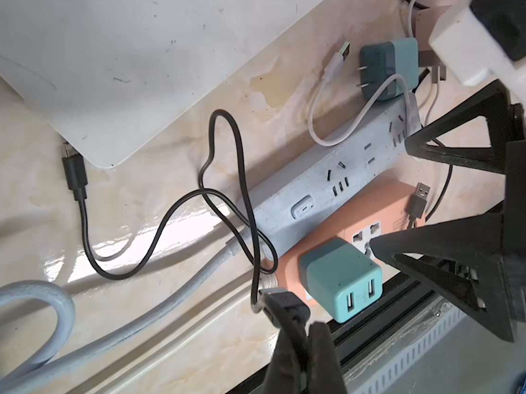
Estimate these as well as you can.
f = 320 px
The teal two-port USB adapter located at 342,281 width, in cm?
5.1 cm
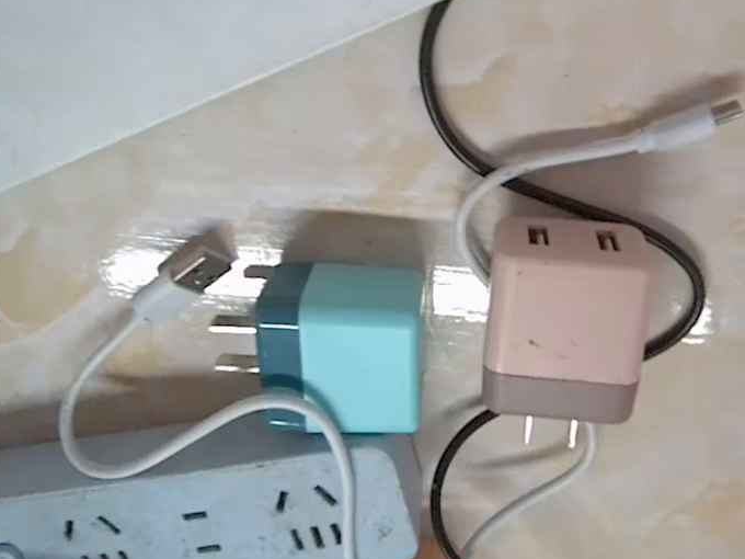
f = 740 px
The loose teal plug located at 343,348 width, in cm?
4.6 cm
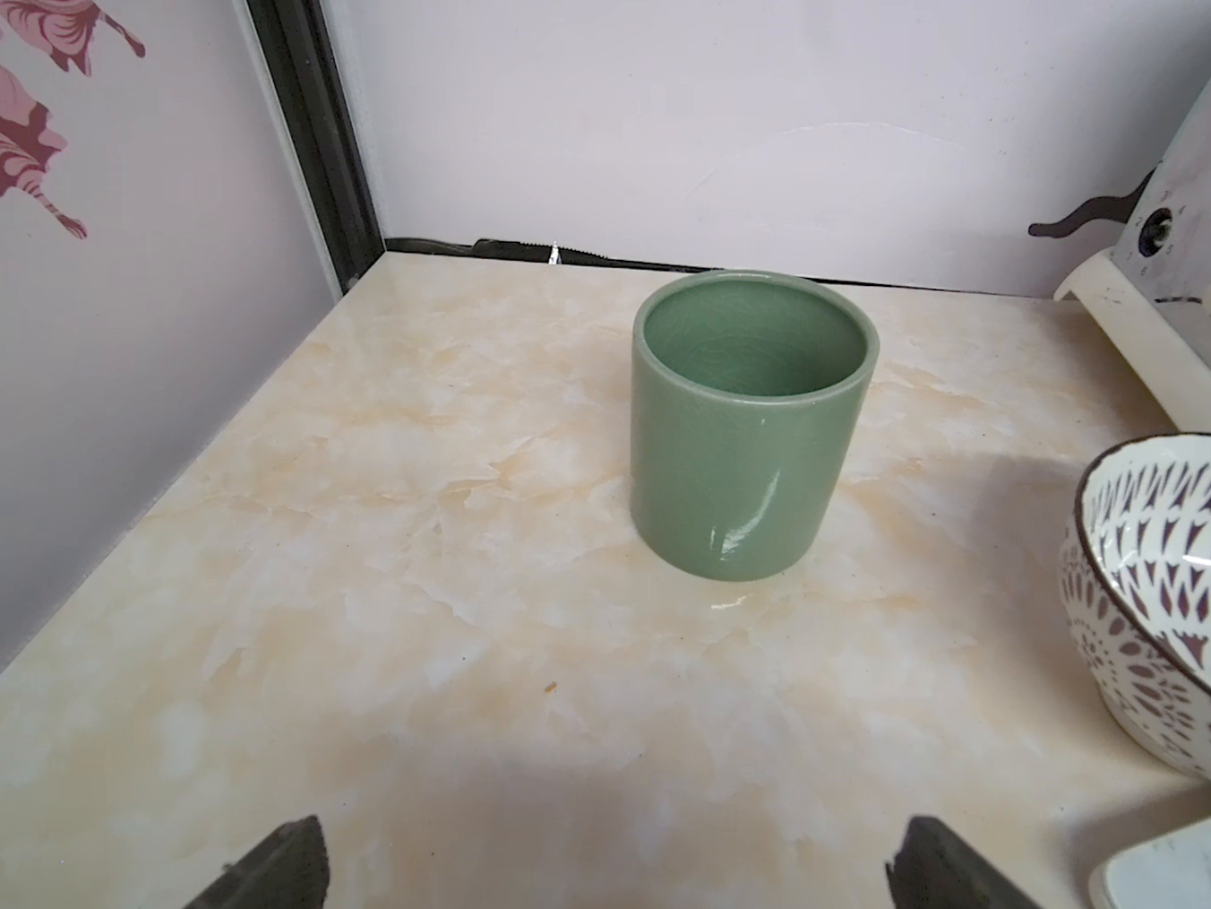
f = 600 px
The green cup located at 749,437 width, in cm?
7.3 cm
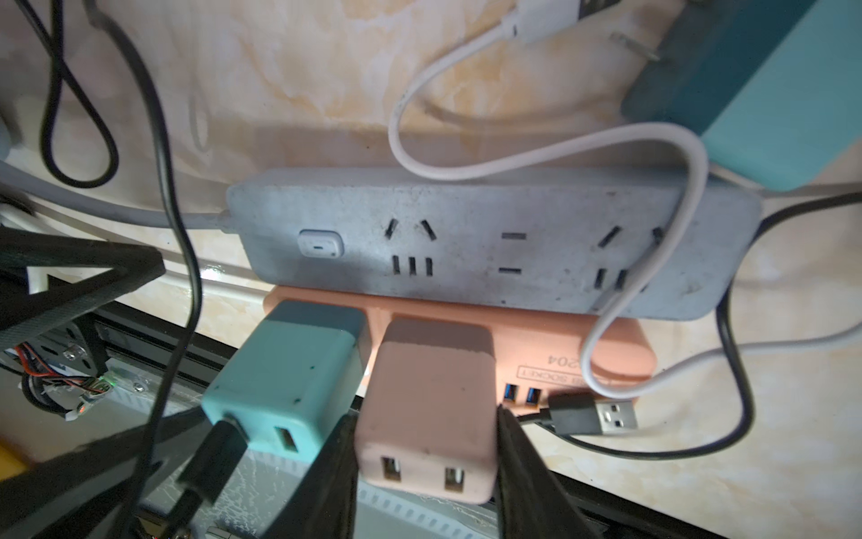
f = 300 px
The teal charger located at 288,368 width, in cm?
4.4 cm
